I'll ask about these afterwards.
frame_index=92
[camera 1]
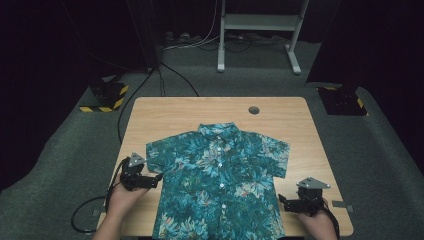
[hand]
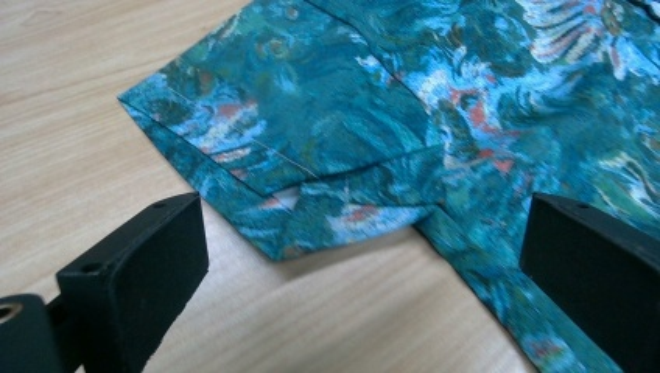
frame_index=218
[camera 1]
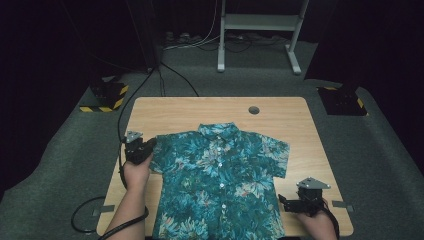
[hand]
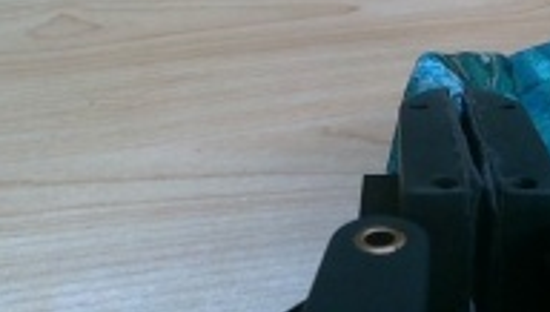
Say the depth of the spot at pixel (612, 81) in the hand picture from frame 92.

Roughly 166mm.

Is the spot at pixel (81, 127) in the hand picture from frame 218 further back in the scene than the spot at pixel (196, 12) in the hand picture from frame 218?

no

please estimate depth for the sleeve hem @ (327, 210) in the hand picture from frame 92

132mm.

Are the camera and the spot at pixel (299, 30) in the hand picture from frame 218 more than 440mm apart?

no

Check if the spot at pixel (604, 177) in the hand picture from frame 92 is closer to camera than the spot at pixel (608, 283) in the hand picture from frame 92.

no

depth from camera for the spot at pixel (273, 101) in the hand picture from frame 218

208mm or so.

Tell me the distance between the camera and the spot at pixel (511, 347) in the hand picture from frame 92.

120mm from the camera.

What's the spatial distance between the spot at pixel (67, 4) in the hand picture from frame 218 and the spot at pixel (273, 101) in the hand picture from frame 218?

It's about 83mm.

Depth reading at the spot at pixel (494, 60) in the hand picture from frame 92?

I'd say 183mm.

